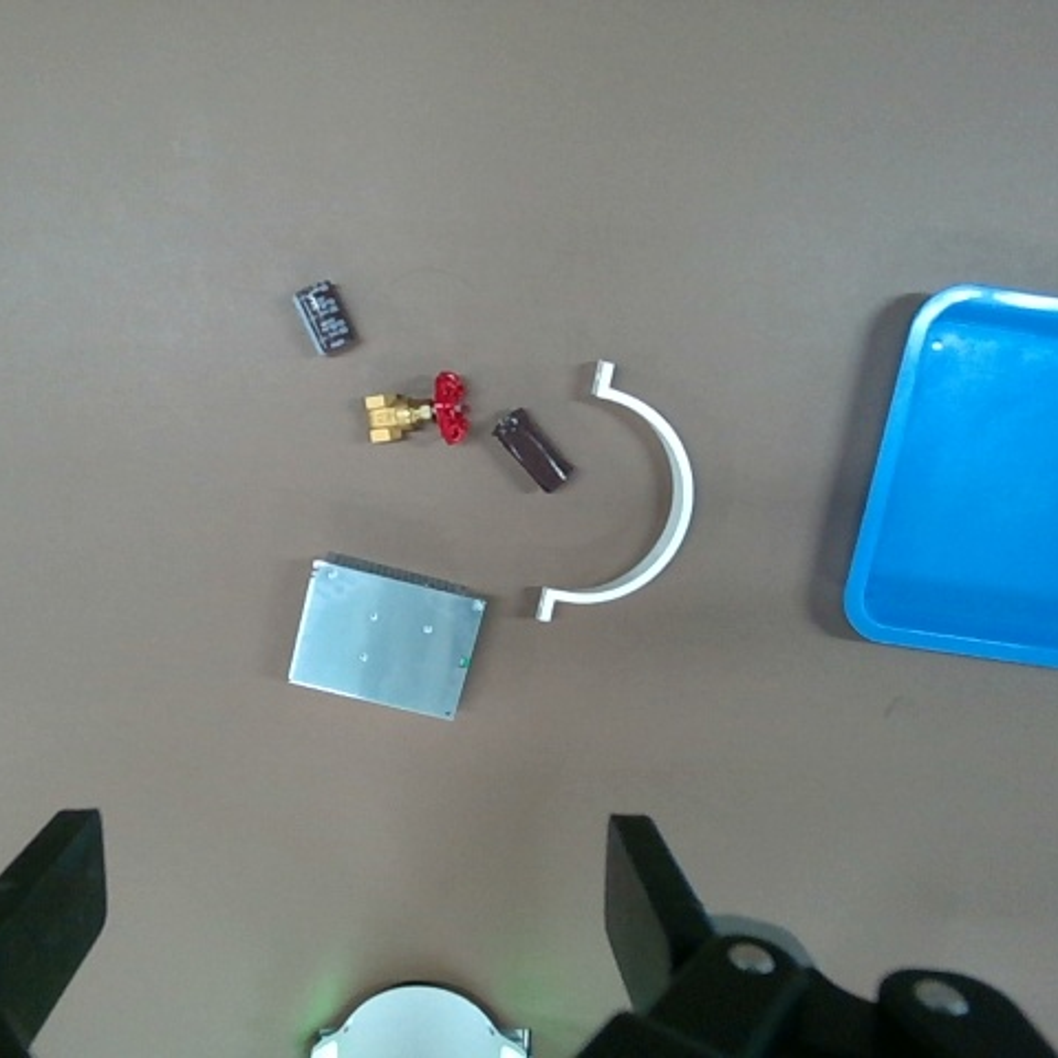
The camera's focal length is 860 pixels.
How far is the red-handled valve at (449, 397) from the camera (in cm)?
60.9
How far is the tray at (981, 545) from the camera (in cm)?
62.0
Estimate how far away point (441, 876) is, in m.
0.72
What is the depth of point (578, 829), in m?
0.71
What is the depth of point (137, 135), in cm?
61.0
